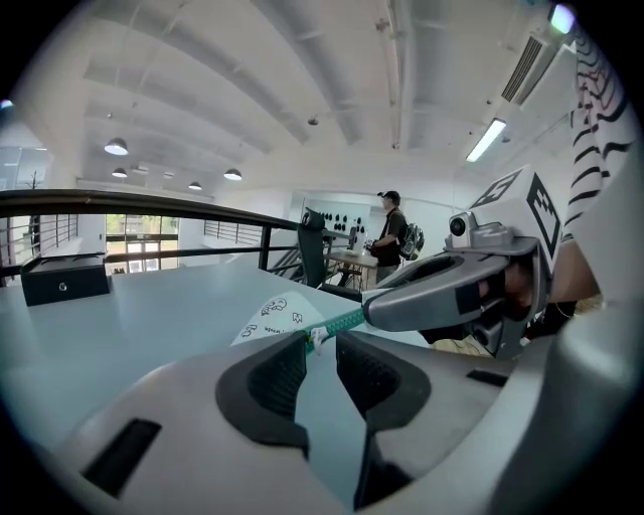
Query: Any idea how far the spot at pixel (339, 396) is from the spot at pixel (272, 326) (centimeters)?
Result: Roughly 13.8 cm in a straight line.
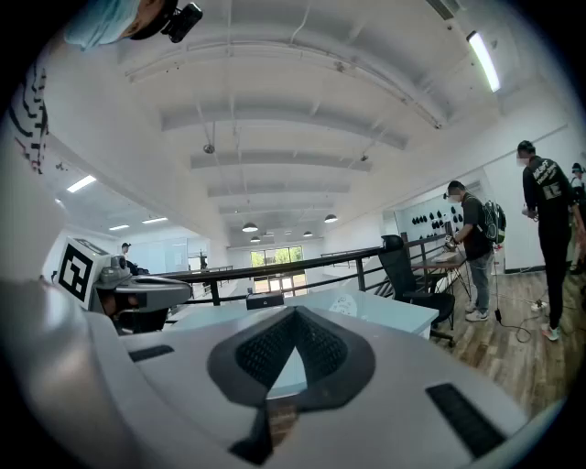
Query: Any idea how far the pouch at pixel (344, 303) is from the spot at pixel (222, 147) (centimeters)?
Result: Roughly 409.7 cm in a straight line.
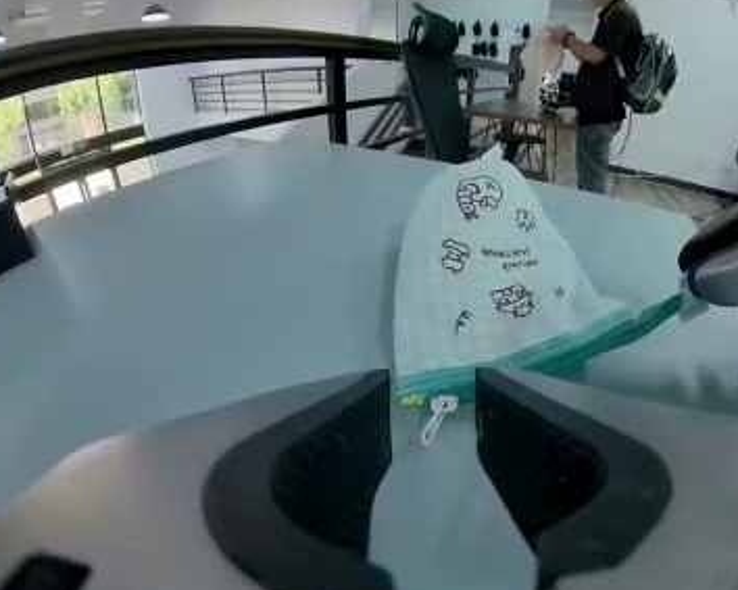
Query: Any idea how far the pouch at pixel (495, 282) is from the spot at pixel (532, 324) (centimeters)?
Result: Roughly 3.7 cm in a straight line.
